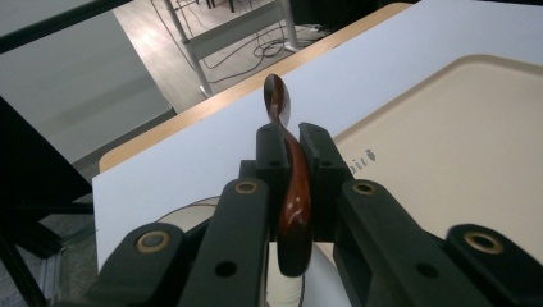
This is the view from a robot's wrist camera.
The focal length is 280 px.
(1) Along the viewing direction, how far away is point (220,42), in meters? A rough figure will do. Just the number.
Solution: 1.89
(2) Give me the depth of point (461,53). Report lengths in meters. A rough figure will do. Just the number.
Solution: 0.45
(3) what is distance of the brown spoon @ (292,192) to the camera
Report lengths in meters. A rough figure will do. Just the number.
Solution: 0.08
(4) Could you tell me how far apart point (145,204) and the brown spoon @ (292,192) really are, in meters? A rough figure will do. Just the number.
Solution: 0.35
